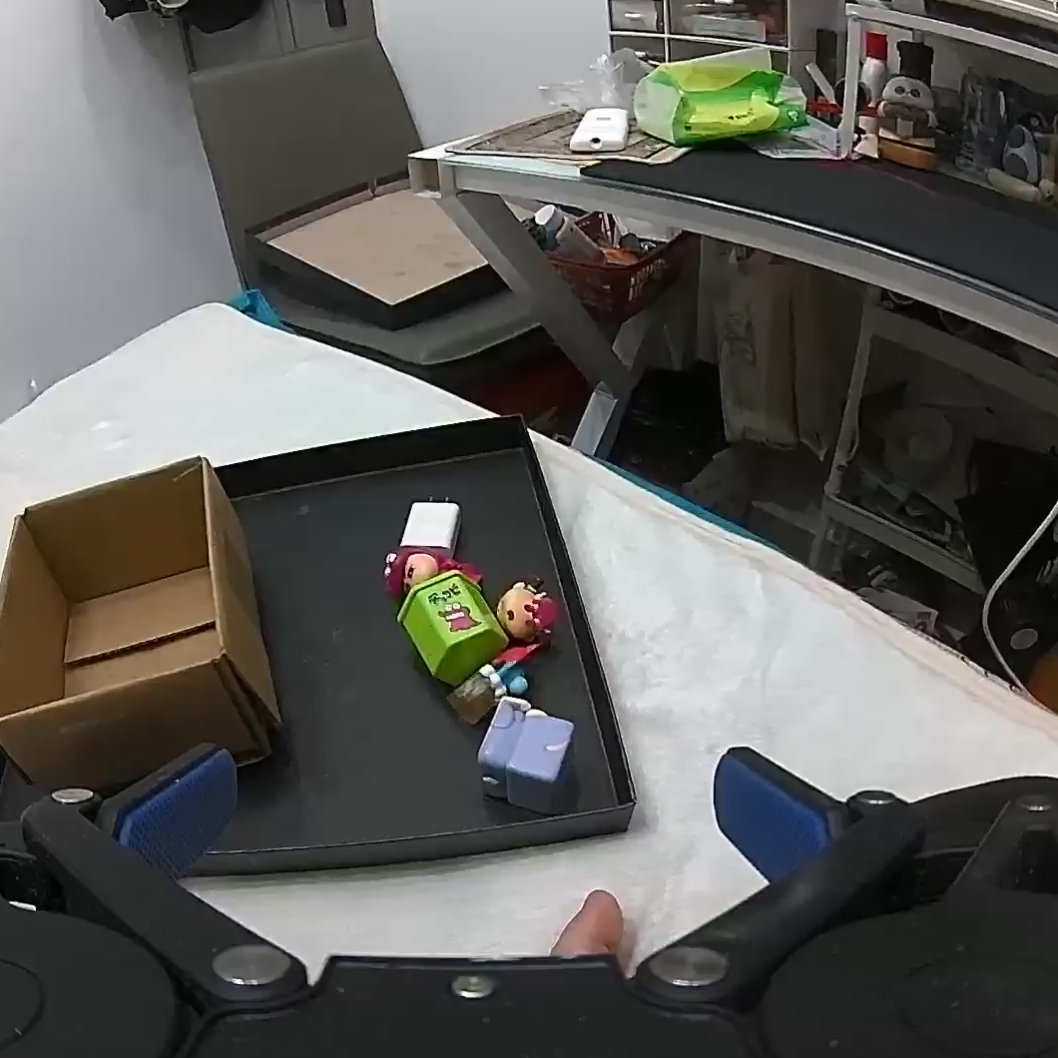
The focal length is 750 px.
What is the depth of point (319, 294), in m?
0.908
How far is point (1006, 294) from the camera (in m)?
0.309
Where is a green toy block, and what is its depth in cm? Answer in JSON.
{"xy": [453, 626], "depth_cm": 43.1}
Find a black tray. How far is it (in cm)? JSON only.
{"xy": [584, 655], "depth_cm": 45.4}
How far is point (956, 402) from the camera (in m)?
0.733
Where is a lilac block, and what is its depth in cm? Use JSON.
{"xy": [528, 751], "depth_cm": 37.3}
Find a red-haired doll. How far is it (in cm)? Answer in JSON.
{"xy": [528, 614], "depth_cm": 44.9}
